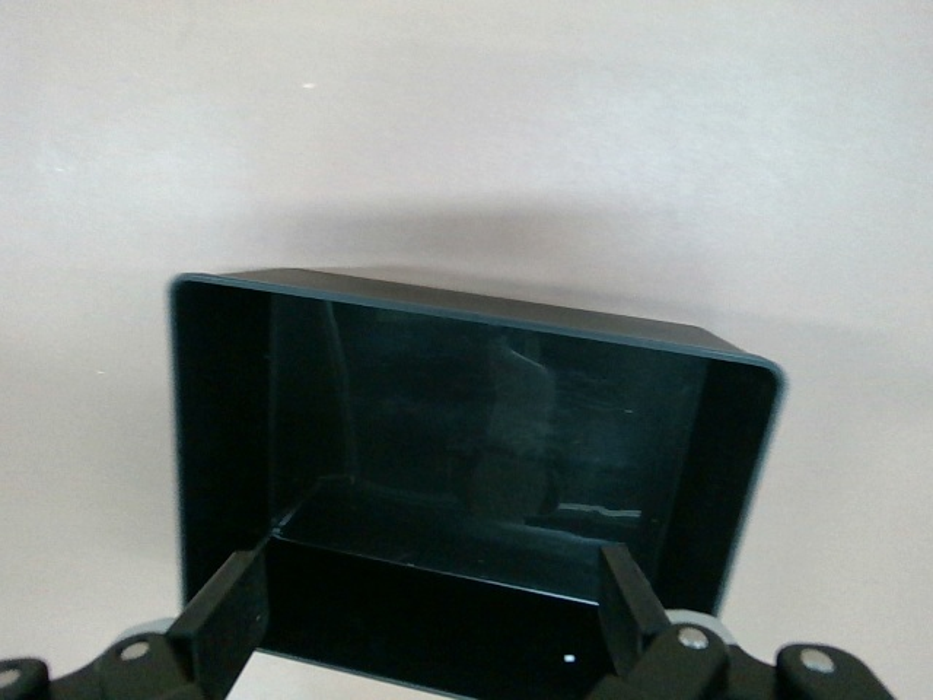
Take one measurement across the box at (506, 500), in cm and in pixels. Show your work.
Physical span ≈ 33.4 cm
Edge pixels: (179, 452), (737, 535)
Span in the image = √((737 - 179)² + (535 - 452)²) = 564 px
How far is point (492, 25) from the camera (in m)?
0.341
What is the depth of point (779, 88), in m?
0.324
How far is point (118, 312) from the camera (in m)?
0.441
